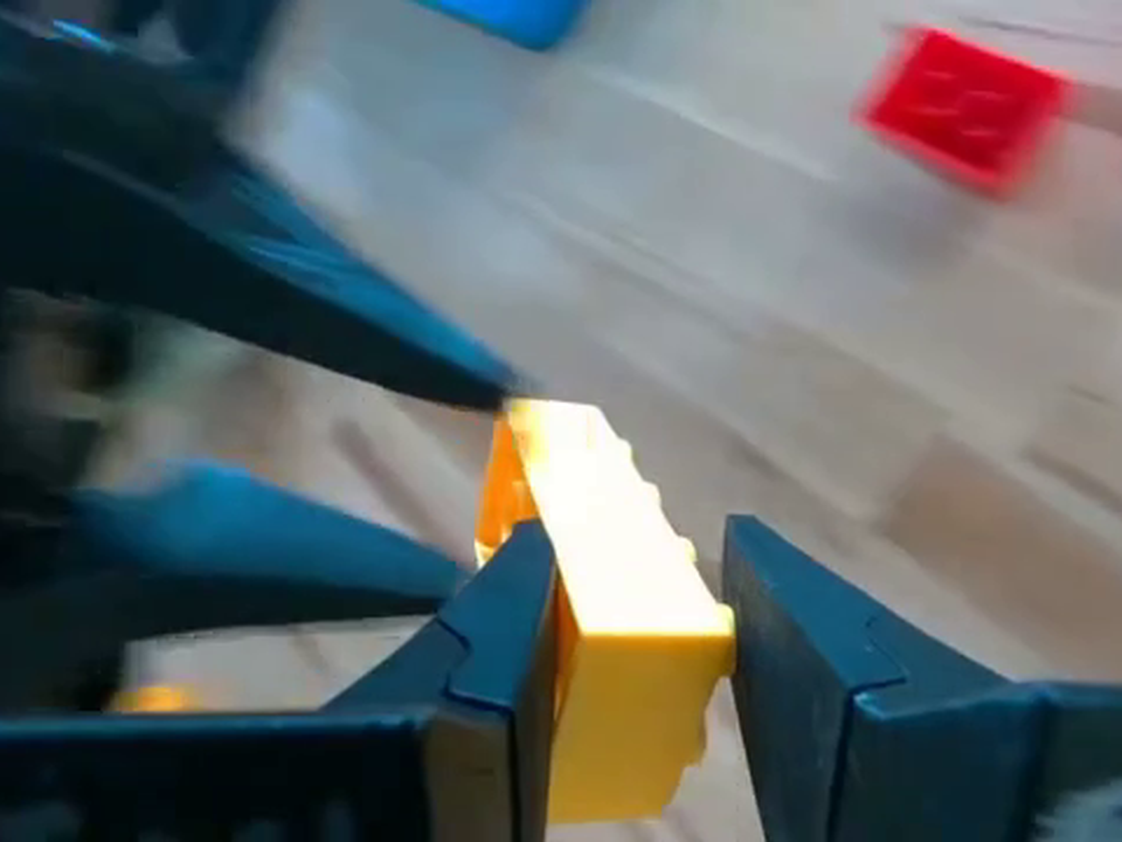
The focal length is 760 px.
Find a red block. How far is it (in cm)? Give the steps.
Pixel: (961, 106)
Edge pixels: (894, 68), (1038, 144)
Size in the image = sqrt((1038 - 894)^2 + (144 - 68)^2) = 163 px
Actual size ≈ 4.8 cm
Distance from the camera = focal length * actual size / size in the image = 760 * 4.8 / 163 = 22.4 cm
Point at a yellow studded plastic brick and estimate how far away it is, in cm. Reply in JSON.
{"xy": [646, 623], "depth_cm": 8.6}
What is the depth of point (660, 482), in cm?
28.8
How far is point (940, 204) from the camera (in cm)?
24.1
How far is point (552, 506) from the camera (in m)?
0.11
